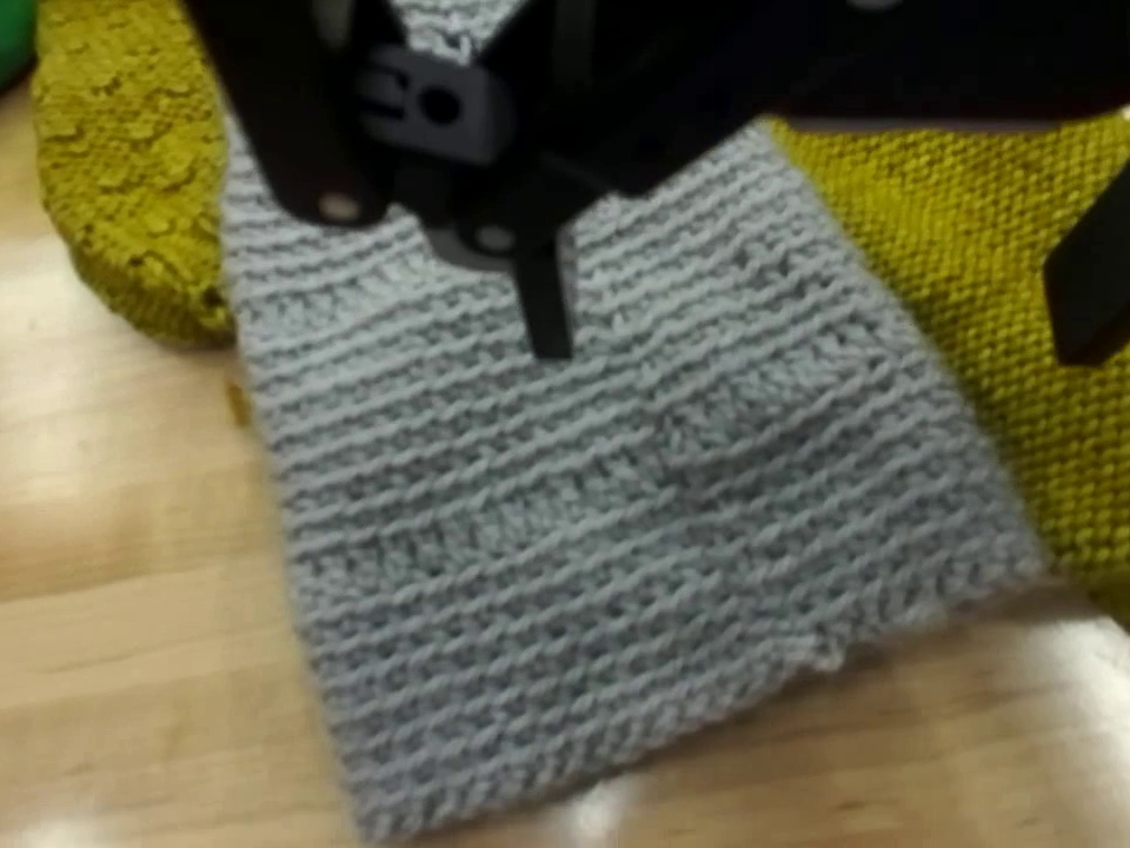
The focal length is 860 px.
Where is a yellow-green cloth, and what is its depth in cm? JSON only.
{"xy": [126, 95], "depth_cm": 22.8}
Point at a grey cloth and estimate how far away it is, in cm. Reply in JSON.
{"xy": [612, 534], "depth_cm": 17.7}
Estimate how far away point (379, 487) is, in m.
0.180
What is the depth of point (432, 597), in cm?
17.5
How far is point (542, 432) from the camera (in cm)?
18.3
